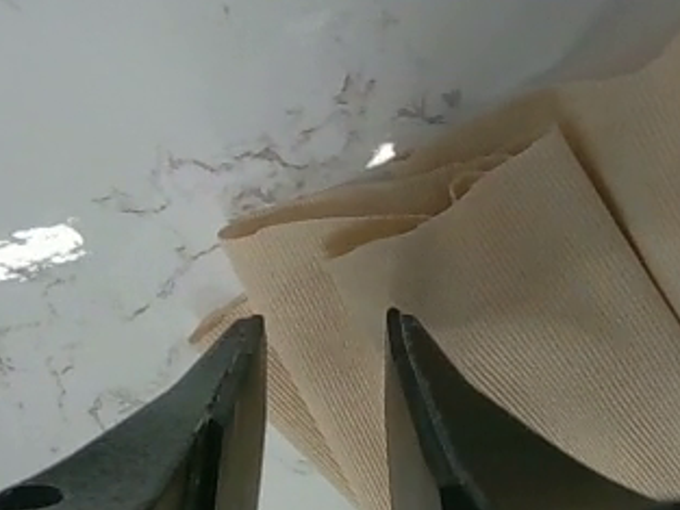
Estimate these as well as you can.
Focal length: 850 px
Q: Find the distance between the point at (333, 48) and the point at (489, 98). (in inches) Just the number.
A: 1.1
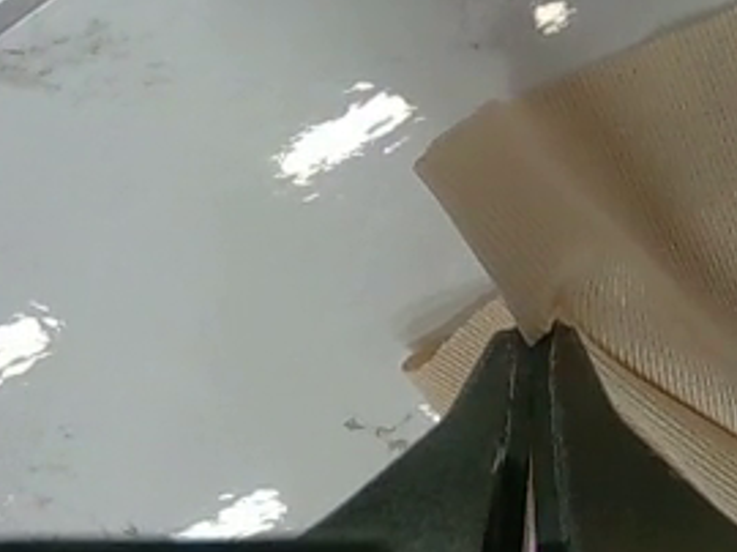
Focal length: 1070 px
Q: Find the distance between the point at (238, 315) and the point at (653, 116). (in inches) Just the number.
A: 3.0
